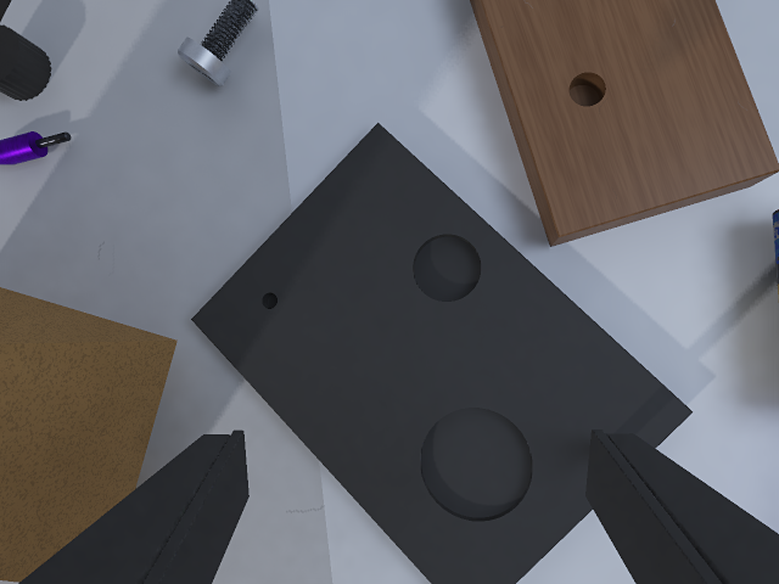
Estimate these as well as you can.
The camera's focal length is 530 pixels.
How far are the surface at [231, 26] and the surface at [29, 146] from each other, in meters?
0.093 m
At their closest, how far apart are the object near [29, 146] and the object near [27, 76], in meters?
0.018 m
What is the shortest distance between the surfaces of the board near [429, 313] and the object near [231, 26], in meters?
0.056 m
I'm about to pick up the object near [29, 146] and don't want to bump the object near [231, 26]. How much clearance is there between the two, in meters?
0.056 m
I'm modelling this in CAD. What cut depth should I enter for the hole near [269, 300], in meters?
0.005 m
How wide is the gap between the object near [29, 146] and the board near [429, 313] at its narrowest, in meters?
0.090 m
